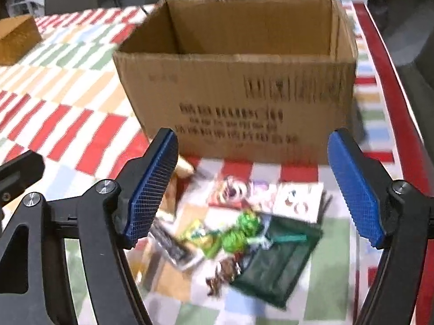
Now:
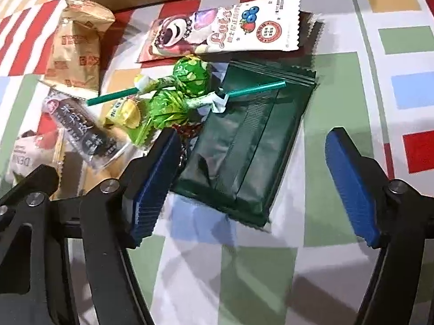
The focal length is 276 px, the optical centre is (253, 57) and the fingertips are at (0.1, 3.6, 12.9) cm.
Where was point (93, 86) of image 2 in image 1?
[171, 211]
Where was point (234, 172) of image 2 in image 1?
[270, 279]
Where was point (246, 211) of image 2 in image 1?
[273, 300]
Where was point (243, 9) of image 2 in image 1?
[286, 189]
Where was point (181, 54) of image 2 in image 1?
[242, 207]
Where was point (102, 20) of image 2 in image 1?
[184, 170]
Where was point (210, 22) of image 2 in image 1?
[263, 192]
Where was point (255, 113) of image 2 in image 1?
[286, 250]
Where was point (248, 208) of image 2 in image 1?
[275, 298]
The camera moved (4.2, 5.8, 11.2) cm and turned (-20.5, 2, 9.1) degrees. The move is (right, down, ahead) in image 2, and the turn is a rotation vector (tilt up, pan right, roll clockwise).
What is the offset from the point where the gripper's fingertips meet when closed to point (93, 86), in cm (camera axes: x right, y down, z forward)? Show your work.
In image 1: (171, 211)
Lens distortion: too large to triangulate
Depth ≈ 17.9 cm
Right of the camera ≈ -11.8 cm
Down from the camera ≈ 2.2 cm
Offset = (right, down, depth) - fingertips = (-11.8, 2.2, 17.9) - (0.1, 3.6, 12.9) = (-11.9, -1.4, 5.0) cm
Between the fingers? no
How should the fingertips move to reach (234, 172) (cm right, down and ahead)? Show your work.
In image 1: (270, 279)
Lens distortion: too large to triangulate
Depth ≈ 12.5 cm
Right of the camera ≈ -0.9 cm
Down from the camera ≈ 5.6 cm
Offset = (right, down, depth) - fingertips = (-0.9, 5.6, 12.5) - (0.1, 3.6, 12.9) = (-1.0, 2.0, -0.4) cm
Between the fingers? maybe
